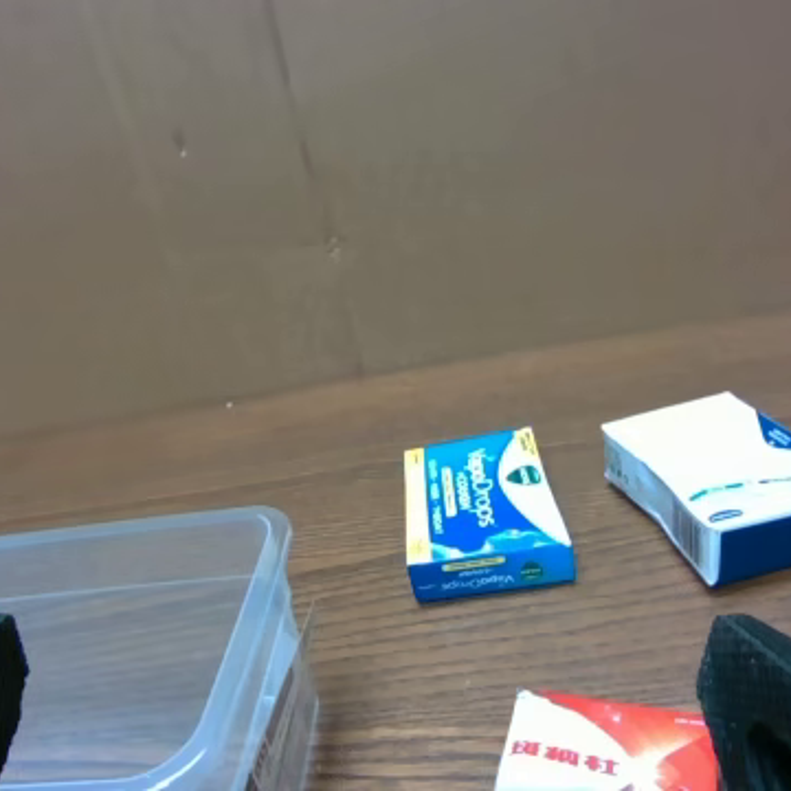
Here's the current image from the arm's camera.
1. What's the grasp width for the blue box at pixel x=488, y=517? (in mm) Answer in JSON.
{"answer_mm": 78}
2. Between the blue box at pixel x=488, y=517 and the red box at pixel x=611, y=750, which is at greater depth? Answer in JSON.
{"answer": "blue box"}
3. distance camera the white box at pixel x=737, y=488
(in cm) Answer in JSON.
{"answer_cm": 33.5}
